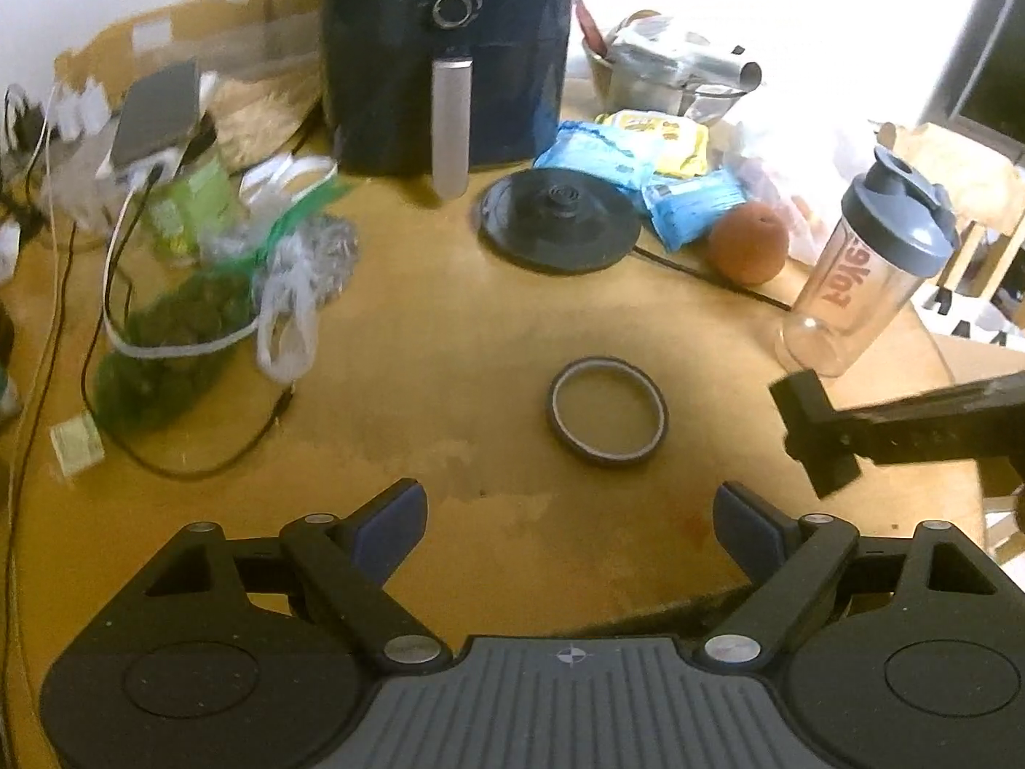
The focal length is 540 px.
Q1. Does the black block seen at [816, 433] fail to be nearer the camera than the dark air fryer?
A1. No

Q2. If the black block seen at [816, 433] were moved to exactly where the dark tape roll is, would it look smaller in the photo?
A2. Yes

Q3. Which side of the dark air fryer is the inner side, facing the dark tape roll, in the image, left or right?
A3. Right

Q4. If someone viewed this photo upside down, would the black block seen at [816, 433] look lower than the orange seen at [747, 244] to them?
A4. No

Q5. If the gripper were lined up over the dark air fryer but meant to reach the orange seen at [747, 244], which way should it shift in the image, left or right?
A5. Right

Q6. From this camera angle, which side of the black block seen at [816, 433] should you search to find the dark tape roll: right or left?
A6. Left

